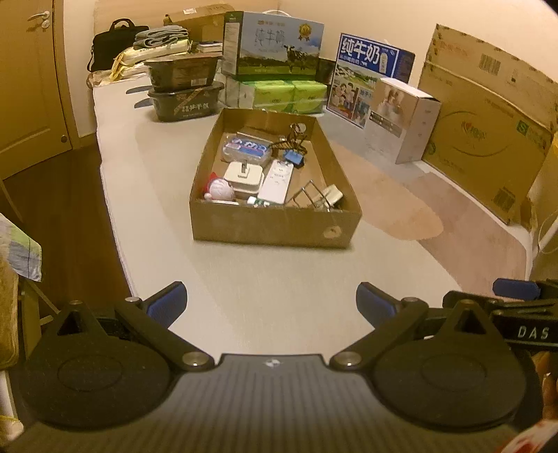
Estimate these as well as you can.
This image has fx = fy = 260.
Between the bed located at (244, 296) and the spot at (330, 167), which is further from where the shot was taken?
The spot at (330, 167)

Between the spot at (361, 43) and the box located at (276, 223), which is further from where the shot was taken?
The spot at (361, 43)

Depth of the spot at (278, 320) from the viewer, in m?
0.267m

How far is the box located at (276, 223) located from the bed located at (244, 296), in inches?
3.8in

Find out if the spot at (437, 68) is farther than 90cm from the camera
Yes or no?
No

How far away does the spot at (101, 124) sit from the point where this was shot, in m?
0.599m

